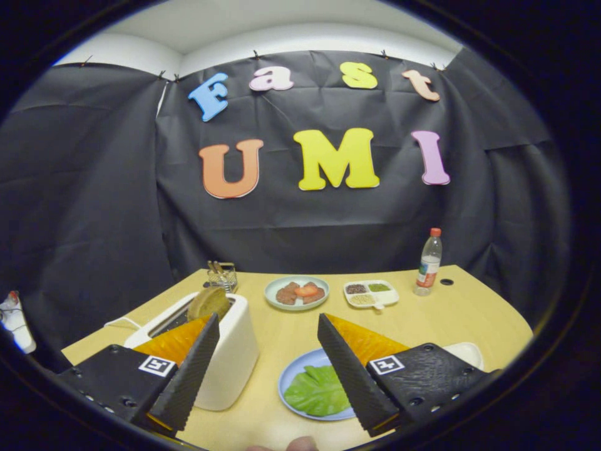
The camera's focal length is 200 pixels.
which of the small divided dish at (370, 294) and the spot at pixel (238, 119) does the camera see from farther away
The spot at pixel (238, 119)

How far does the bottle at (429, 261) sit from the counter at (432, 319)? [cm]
About 19.8 centimeters

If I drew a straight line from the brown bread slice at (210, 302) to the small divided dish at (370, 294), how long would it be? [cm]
About 50.6 centimeters

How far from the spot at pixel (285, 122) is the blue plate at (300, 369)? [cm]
About 103.2 centimeters

